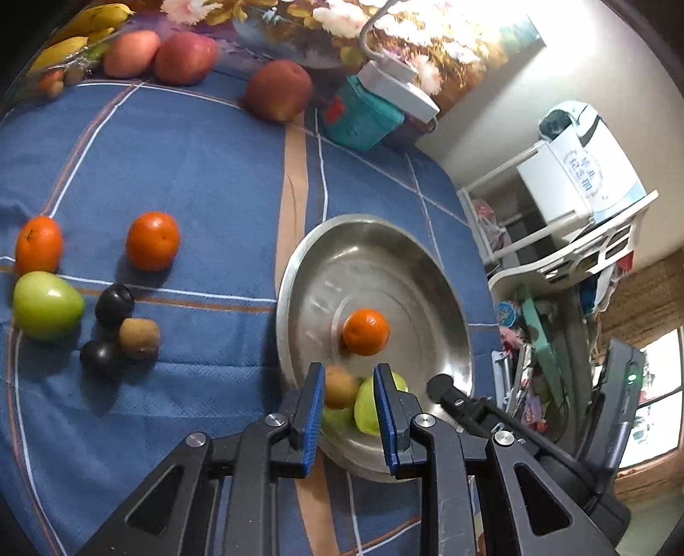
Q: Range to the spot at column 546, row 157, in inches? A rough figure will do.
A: 16 inches
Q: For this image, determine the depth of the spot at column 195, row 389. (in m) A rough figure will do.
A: 0.13 metres
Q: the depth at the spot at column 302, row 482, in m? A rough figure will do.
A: 0.15 metres
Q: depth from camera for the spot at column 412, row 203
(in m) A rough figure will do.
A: 0.37 metres
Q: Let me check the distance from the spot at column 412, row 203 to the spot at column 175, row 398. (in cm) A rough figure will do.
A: 38 centimetres
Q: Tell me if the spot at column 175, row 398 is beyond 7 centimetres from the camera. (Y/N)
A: Y
